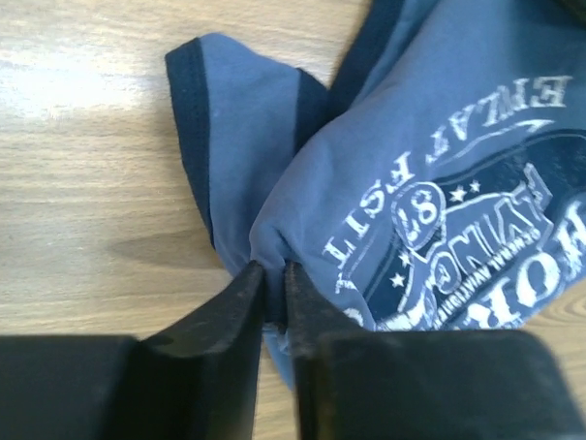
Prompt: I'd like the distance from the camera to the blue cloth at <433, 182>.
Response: I'd say 0.194 meters.

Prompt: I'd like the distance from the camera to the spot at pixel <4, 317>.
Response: I'd say 0.170 meters.

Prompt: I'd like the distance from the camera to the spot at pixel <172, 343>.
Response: I'd say 0.071 meters.

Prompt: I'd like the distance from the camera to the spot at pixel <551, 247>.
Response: I'd say 0.224 meters.

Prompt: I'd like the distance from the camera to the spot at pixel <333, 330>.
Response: I'd say 0.079 meters.

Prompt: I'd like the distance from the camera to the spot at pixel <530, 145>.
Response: I'd say 0.214 meters.

